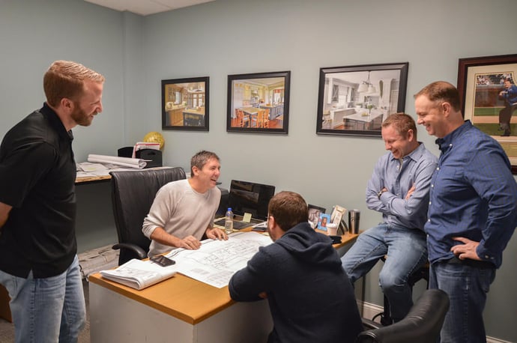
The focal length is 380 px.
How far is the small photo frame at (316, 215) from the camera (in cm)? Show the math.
Edge pixels: (316, 205), (316, 227)
Physical size ~ 17.2 cm
Size in pixels = 227 - 205 = 22 px
Distance from the camera = focal length * physical size / size in pixels = 380 * 17.2 / 22 = 297.1 cm
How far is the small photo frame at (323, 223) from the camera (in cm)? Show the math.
Edge pixels: (326, 213), (321, 230)
Physical size ~ 12.8 cm
Size in pixels = sqrt((326 - 321)**2 + (230 - 213)**2) = 18 px
Distance from the camera = focal length * physical size / size in pixels = 380 * 12.8 / 18 = 270.2 cm
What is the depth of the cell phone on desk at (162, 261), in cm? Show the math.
Edge pixels: (152, 256), (173, 265)
Physical size ~ 10.9 cm
Size in pixels = sqrt((173 - 152)**2 + (265 - 256)**2) = 23 px
Distance from the camera = focal length * physical size / size in pixels = 380 * 10.9 / 23 = 180.1 cm
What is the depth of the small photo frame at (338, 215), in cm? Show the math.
Edge pixels: (340, 206), (333, 223)
Physical size ~ 14.1 cm
Size in pixels = sqrt((340 - 333)**2 + (223 - 206)**2) = 18 px
Distance from the camera = focal length * physical size / size in pixels = 380 * 14.1 / 18 = 297.7 cm
